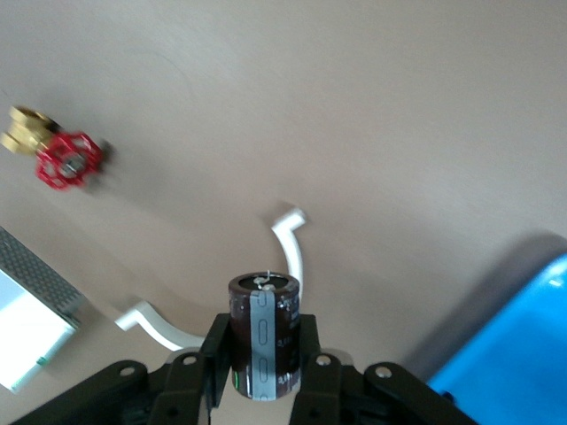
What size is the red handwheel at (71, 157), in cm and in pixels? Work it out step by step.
Physical size ≈ 4.8 cm
Edges: (46, 183), (90, 139)
Apparent size = √((90 - 46)² + (183 - 139)²) = 62 px
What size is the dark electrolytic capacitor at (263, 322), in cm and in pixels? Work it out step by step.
Physical size ≈ 5.2 cm
Edges: (263, 272), (265, 400)
Apparent size = √((265 - 263)² + (400 - 272)²) = 128 px
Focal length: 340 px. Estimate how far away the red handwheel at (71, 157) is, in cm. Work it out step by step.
Depth = focal length · physical size / apparent size = 340 · 4.8 / 62 = 26.3 cm
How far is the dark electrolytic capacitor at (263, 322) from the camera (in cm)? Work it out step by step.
Depth = focal length · physical size / apparent size = 340 · 5.2 / 128 = 13.8 cm
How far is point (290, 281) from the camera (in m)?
0.148
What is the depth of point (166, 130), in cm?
29.8
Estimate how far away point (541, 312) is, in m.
0.324
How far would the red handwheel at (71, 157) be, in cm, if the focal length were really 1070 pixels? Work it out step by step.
Depth = focal length · physical size / apparent size = 1070 · 4.8 / 62 = 82.8 cm
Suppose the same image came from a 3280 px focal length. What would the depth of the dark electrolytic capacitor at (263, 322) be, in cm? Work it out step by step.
Depth = focal length · physical size / apparent size = 3280 · 5.2 / 128 = 133.2 cm
